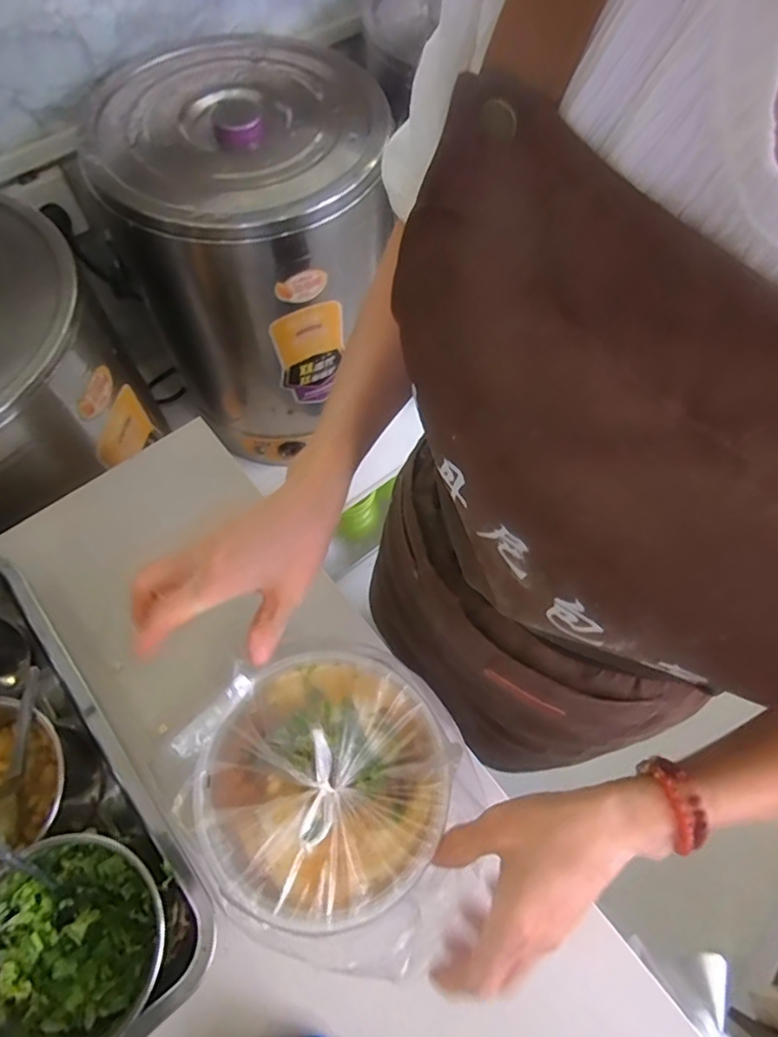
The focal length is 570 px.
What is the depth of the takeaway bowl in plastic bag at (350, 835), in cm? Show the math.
Edge pixels: (173, 808), (484, 808)
Physical size ≈ 19.0 cm
Apparent size = 484 − 173 = 311 px
Distance = focal length × physical size ÷ apparent size = 570 × 19.0 ÷ 311 = 34.8 cm
